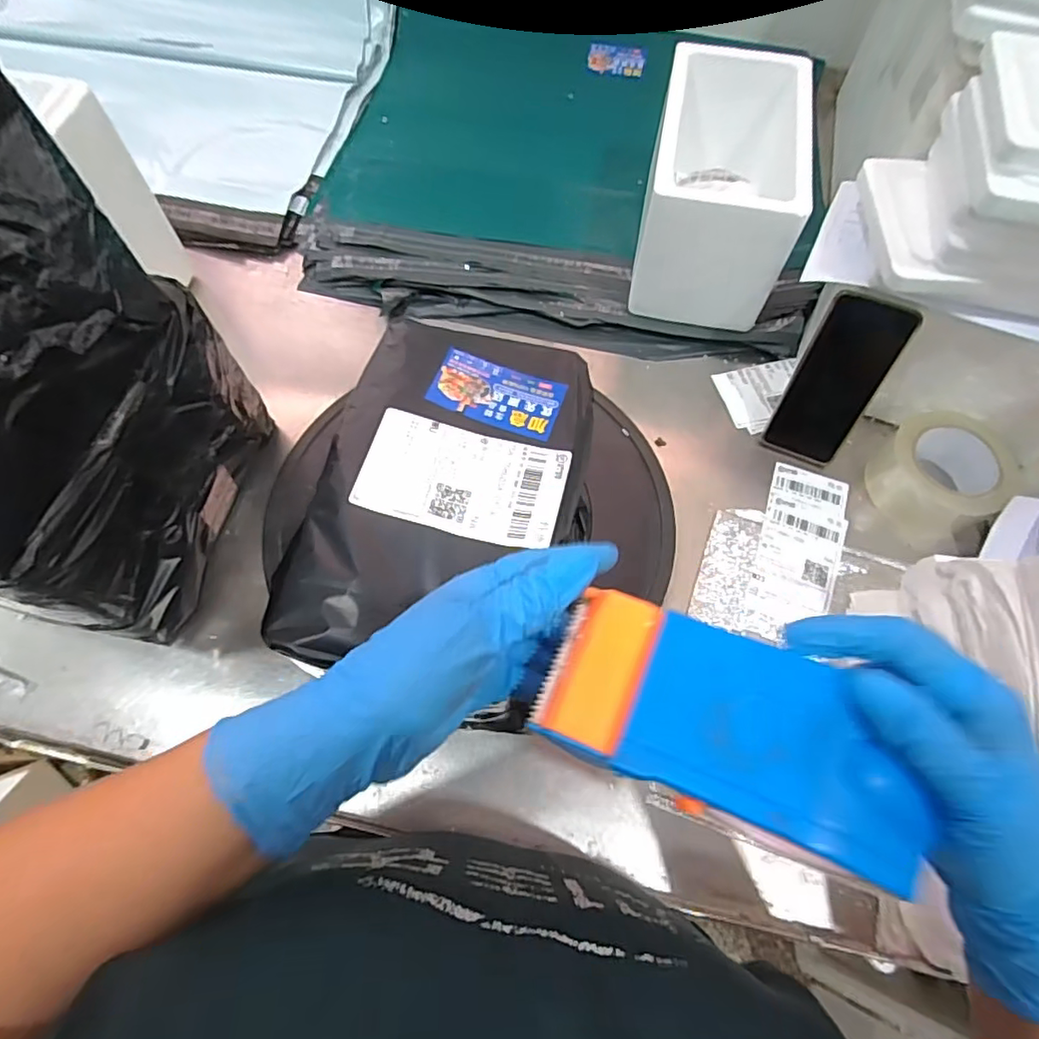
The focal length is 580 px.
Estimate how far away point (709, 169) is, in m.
0.58
